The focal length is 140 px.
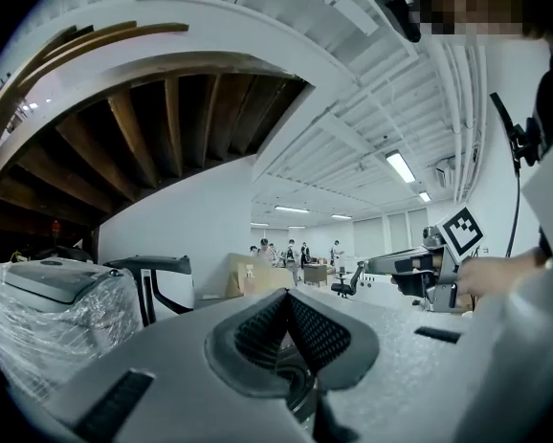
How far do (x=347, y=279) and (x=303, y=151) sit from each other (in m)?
3.025

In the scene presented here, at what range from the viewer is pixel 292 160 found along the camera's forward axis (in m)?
2.238

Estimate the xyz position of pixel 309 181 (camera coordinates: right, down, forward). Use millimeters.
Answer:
(704, -864, 2967)

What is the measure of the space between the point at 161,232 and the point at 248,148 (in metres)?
1.481

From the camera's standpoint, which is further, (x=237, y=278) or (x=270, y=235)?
(x=270, y=235)

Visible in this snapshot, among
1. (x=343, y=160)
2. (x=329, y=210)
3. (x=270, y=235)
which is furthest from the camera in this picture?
(x=270, y=235)

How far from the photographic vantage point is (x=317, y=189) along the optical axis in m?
3.342

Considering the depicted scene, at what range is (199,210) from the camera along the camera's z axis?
1522mm

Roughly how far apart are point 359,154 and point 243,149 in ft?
5.704

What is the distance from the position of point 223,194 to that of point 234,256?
762 millimetres

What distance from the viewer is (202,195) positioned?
154.6 centimetres

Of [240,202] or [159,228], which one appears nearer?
[159,228]

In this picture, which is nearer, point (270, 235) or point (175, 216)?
point (175, 216)

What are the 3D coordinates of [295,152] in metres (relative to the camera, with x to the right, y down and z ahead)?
(0.277, -1.047, 2.042)

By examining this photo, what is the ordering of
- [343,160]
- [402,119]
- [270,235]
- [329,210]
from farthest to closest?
[270,235] → [329,210] → [343,160] → [402,119]

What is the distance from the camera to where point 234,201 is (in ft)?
5.826

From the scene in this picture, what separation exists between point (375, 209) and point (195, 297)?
558.7 centimetres

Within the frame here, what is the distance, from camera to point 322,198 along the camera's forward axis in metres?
3.946

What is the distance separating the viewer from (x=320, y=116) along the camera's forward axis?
111.4 cm

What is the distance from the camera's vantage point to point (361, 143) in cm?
151.0

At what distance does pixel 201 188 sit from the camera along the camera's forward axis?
154.0cm

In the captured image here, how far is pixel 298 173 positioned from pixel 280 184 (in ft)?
1.770

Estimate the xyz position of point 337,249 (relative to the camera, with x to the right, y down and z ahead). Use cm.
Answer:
(239.6, 110.9, 536.5)
